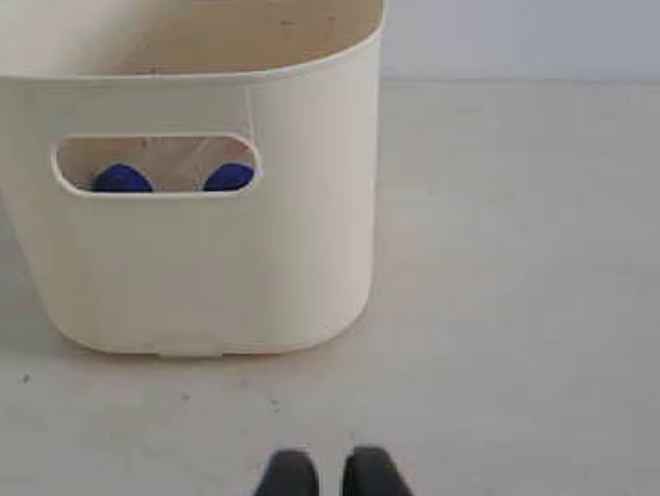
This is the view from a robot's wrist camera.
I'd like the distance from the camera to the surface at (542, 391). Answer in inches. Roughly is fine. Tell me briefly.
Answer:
Around 15 in.
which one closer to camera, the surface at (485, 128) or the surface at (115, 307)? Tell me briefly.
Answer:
Should be the surface at (115, 307).
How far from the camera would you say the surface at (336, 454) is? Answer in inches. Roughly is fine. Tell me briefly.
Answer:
Looks like 14 in.
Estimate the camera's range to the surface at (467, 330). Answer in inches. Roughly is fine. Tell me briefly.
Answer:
Around 17 in.
